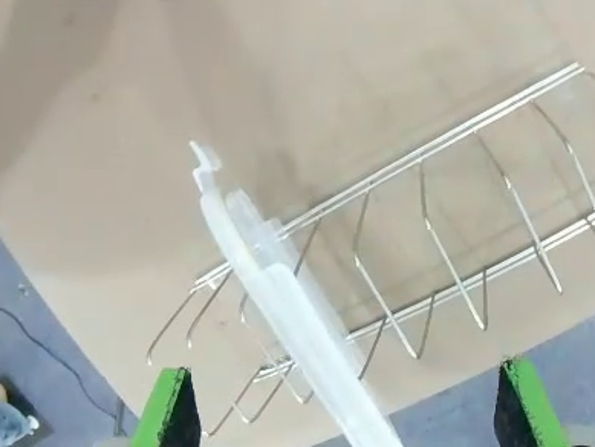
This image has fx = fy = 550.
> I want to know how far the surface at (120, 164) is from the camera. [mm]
388 millimeters.
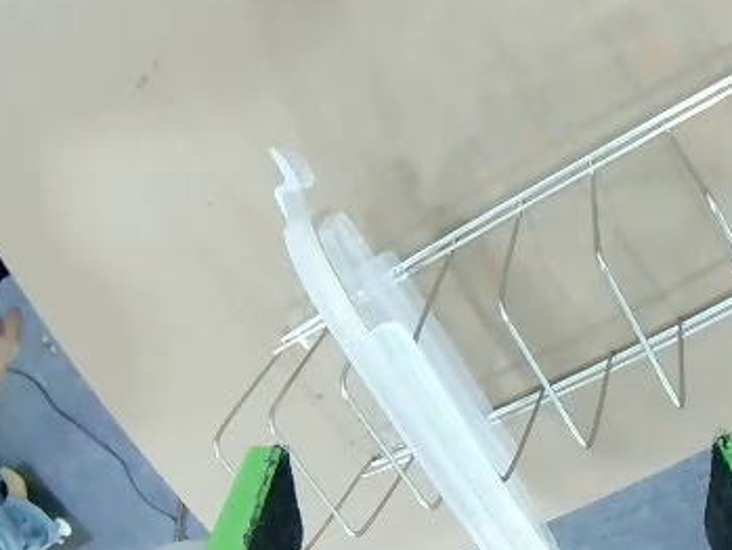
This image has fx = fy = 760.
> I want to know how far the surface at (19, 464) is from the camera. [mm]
1993 millimeters.
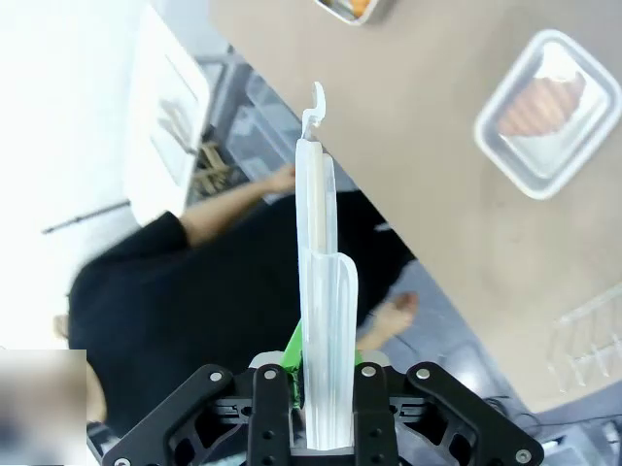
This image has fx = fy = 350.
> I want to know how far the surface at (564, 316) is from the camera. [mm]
435 millimeters.
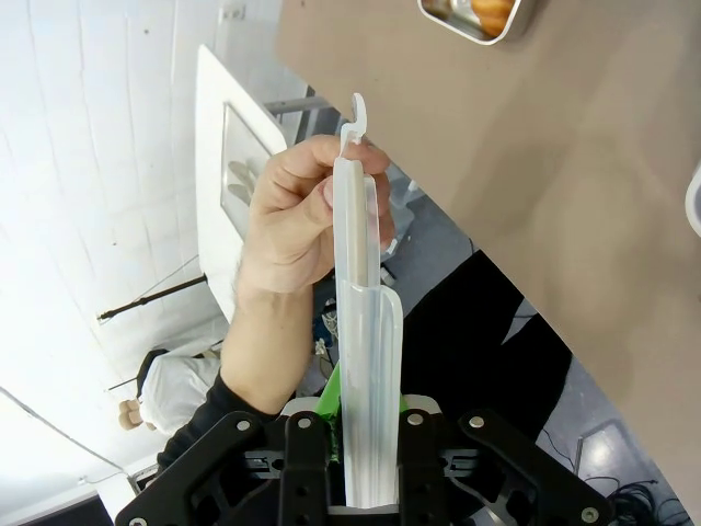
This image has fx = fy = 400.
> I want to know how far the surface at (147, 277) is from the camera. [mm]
2510 millimeters.
